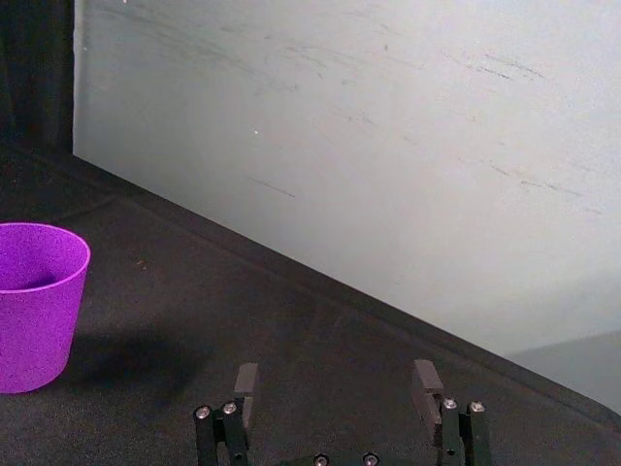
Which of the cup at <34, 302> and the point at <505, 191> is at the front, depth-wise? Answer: the cup at <34, 302>
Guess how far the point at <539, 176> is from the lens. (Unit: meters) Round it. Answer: about 0.60 m
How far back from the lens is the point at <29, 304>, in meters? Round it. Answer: about 0.18 m
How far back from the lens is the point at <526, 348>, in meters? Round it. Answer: about 0.71 m
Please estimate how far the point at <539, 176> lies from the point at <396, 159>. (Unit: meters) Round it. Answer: about 0.22 m
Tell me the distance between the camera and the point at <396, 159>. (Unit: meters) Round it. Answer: about 0.66 m
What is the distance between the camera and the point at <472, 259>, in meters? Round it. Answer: about 0.68 m
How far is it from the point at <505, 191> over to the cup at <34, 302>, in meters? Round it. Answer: about 0.64 m
